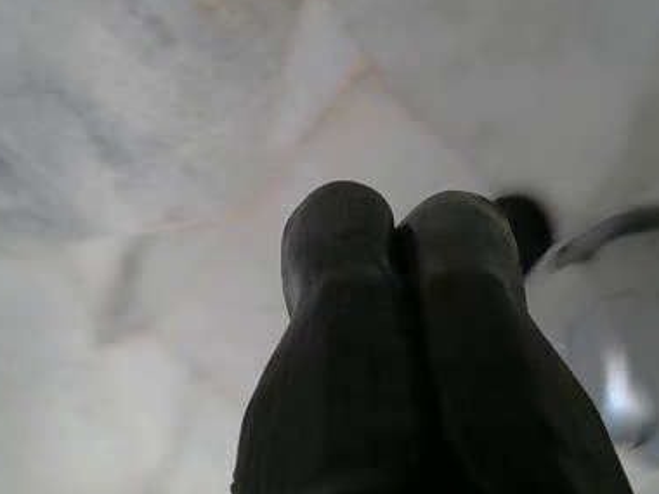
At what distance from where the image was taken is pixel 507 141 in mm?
595

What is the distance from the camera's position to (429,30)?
22.96 inches

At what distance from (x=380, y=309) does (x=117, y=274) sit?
0.63m

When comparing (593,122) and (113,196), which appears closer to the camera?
(593,122)

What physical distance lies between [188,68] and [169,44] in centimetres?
2.7

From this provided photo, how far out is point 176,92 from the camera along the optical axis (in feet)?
2.02

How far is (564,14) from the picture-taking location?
570 mm

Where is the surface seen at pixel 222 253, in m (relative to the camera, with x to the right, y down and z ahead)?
(-0.097, 0.006, 0.647)

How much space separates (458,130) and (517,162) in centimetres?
5.7

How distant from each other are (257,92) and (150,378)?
11.48 inches

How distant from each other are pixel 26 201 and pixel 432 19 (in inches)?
15.81

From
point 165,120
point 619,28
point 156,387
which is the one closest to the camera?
point 619,28

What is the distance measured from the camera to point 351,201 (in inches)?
3.57

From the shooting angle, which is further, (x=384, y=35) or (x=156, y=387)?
(x=156, y=387)

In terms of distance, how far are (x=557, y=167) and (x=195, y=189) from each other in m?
0.32

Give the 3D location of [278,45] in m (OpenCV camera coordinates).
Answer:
(-0.044, -0.173, 0.600)

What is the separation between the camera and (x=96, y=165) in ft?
2.09

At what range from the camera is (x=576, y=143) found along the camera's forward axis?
0.59 meters

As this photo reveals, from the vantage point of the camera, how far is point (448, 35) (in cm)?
58.3

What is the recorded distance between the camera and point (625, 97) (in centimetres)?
57.7

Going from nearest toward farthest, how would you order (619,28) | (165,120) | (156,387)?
(619,28) → (165,120) → (156,387)

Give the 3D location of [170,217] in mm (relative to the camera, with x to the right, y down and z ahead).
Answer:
(-144, -27, 644)
